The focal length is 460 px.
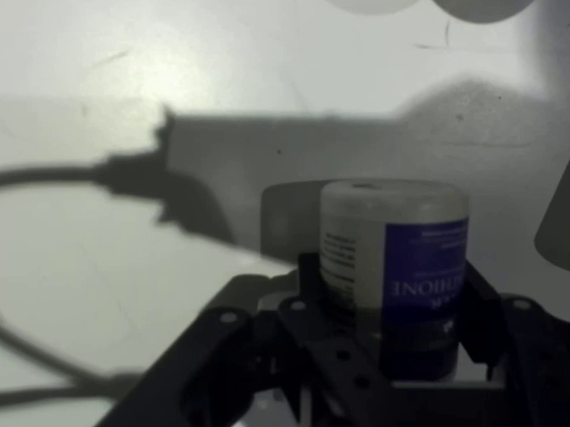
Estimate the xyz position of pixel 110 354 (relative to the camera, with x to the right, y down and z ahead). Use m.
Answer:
(-0.065, 0.053, 0.173)

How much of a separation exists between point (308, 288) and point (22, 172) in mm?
105

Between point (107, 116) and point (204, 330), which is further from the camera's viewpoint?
point (107, 116)

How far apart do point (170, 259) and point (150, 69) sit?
0.067m

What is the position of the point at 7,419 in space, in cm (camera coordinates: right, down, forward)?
(-10.4, 7.7, 17.4)

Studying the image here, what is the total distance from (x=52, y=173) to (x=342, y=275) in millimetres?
105

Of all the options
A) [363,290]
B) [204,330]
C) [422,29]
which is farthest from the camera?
[422,29]

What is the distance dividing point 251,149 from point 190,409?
0.319 ft

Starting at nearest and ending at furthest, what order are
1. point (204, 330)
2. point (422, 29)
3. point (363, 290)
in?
point (204, 330) → point (363, 290) → point (422, 29)

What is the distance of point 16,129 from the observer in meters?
0.156

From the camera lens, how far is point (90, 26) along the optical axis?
0.153m

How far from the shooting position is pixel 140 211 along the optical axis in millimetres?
165

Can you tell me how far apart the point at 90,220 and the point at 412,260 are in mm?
111

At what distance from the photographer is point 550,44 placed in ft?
0.550

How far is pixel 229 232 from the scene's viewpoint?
0.555 ft

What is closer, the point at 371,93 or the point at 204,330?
the point at 204,330

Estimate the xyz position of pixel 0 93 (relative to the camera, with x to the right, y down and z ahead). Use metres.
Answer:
(-0.093, -0.039, 0.154)

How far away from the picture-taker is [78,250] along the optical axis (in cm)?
16.5

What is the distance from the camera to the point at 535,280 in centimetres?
18.5

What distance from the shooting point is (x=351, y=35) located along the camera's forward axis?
0.160m

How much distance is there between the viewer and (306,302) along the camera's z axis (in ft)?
0.411

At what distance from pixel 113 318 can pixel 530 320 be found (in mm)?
138

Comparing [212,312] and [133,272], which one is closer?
[212,312]
